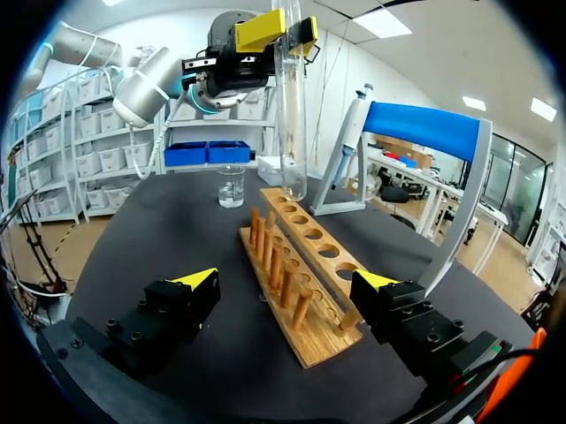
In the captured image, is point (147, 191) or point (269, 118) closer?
point (147, 191)

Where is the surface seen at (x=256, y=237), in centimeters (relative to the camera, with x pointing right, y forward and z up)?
(-3.9, 24.0, -4.0)

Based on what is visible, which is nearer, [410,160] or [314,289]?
[314,289]

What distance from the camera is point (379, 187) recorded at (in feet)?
9.919

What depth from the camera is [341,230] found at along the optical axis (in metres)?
0.372

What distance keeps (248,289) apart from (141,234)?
23.7 cm

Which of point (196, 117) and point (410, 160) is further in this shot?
point (410, 160)

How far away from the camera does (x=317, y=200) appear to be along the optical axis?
413mm

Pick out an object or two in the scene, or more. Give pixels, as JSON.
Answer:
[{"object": "beaker", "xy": [232, 187]}]

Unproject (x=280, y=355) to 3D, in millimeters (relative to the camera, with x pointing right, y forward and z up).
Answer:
(-6, 139, -146)

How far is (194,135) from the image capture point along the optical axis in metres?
1.939

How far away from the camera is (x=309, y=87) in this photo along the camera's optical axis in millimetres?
2188

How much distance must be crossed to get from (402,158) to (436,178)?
1.749ft

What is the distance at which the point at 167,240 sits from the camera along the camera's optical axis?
27.3 centimetres

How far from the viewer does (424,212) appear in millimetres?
1440

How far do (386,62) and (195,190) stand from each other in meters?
3.954

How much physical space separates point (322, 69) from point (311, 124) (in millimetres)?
904

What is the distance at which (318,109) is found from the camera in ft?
7.818
